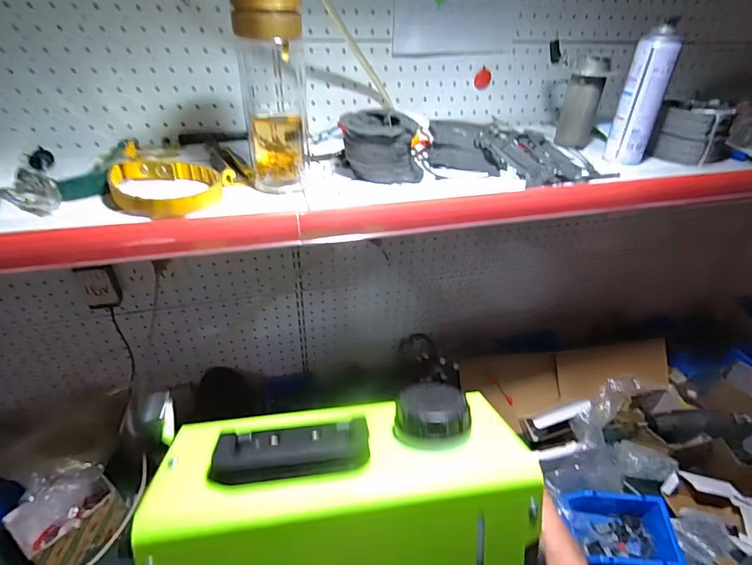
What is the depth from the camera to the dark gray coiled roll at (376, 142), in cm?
53.4
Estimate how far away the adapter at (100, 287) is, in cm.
71.7
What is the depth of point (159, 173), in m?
0.47
